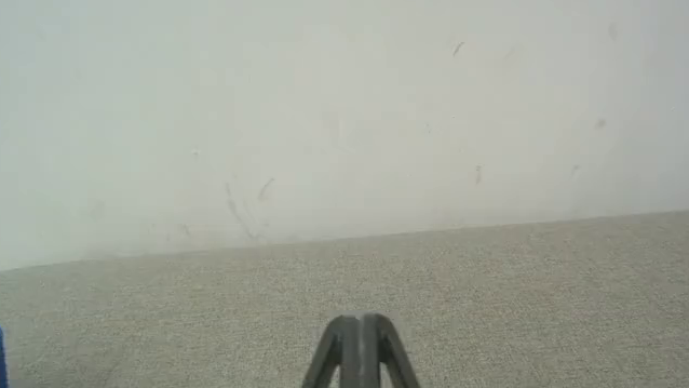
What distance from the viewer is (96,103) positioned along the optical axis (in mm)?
481

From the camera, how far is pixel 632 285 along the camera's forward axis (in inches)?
13.02

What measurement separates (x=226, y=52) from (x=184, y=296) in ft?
0.681

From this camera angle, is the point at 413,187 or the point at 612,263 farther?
the point at 413,187

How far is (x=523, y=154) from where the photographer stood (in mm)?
526

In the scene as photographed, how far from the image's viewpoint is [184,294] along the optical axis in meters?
0.390

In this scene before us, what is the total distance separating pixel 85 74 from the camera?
1.537 ft

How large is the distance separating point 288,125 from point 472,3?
0.621 feet

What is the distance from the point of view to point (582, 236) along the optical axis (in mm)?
393

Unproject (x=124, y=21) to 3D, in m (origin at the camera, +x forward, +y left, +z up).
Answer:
(0.450, 0.175, 0.137)

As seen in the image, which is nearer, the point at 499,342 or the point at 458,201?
the point at 499,342

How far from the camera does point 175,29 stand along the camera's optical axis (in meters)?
0.454

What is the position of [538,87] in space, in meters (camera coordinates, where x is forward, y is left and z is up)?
(0.494, -0.178, 0.098)

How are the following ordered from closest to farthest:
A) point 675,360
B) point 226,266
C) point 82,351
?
point 675,360
point 82,351
point 226,266

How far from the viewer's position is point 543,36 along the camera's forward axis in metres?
0.471

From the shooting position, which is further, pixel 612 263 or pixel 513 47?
pixel 513 47

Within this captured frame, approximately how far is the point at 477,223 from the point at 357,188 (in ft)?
0.445

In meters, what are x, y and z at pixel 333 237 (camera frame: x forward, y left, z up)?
(0.560, 0.012, -0.046)

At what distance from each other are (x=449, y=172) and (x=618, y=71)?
179mm

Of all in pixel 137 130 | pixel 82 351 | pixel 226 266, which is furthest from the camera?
pixel 137 130

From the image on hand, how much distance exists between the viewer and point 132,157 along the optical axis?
0.506 metres

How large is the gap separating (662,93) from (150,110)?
473 mm
